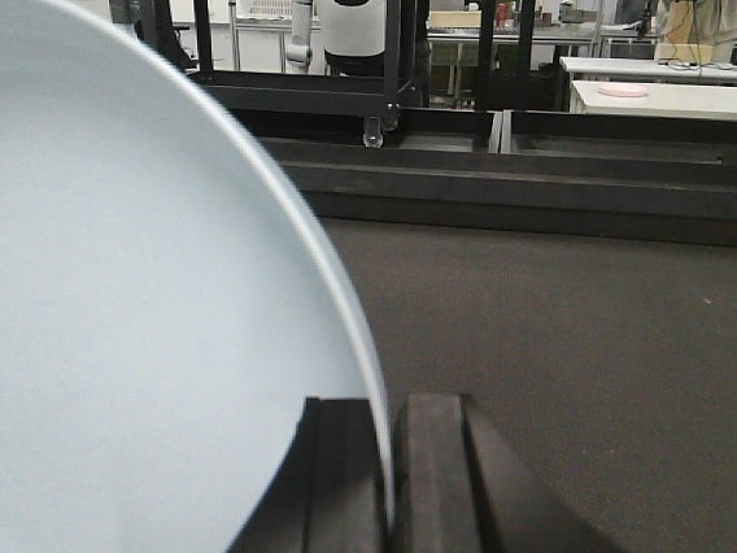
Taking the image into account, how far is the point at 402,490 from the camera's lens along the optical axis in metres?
0.087

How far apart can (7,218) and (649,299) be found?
72.5cm

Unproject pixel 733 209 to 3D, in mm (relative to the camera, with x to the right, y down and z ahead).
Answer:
(488, -90, 857)

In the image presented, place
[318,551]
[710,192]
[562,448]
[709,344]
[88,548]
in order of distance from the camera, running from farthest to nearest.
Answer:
[710,192] → [709,344] → [562,448] → [88,548] → [318,551]

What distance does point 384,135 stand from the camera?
1.767 metres

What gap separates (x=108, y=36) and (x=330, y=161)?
3.557 feet

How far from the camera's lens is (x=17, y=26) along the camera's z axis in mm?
127

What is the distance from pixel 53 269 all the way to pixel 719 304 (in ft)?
2.478

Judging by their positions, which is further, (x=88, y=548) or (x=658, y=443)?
(x=658, y=443)

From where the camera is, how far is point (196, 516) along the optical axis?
14.5cm

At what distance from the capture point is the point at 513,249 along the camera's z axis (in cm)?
87.9

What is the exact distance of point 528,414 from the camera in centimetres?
56.1

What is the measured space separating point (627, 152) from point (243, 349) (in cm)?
166.0

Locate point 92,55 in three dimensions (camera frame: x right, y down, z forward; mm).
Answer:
(-52, -42, 122)

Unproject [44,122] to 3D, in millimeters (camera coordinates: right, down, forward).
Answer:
(-71, -34, 143)

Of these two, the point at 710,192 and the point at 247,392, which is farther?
the point at 710,192

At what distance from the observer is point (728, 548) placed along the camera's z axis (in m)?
0.431

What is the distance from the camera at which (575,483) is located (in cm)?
48.7

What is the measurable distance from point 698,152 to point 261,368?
5.604ft

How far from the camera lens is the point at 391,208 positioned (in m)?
0.961

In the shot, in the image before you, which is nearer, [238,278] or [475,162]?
[238,278]

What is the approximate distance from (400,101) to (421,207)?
2.798 feet

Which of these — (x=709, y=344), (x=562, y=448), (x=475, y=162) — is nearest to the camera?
(x=562, y=448)
